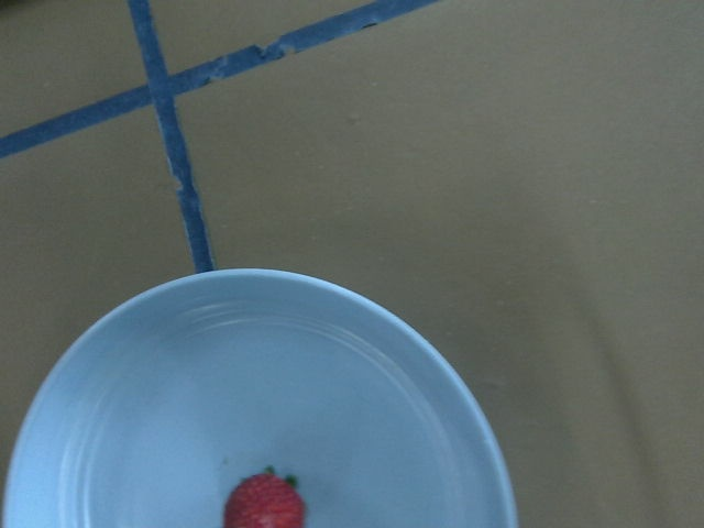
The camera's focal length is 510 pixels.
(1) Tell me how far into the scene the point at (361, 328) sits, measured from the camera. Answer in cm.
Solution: 19.5cm
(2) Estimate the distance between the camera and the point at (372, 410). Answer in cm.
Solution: 20.4cm
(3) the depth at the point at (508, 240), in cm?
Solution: 20.5cm
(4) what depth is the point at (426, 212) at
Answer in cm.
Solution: 21.0cm
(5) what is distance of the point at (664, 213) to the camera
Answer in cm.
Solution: 19.8cm
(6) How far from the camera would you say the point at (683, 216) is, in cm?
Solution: 19.7cm
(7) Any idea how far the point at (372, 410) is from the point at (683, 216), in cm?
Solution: 14.3cm
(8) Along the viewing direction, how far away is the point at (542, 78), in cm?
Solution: 20.7cm
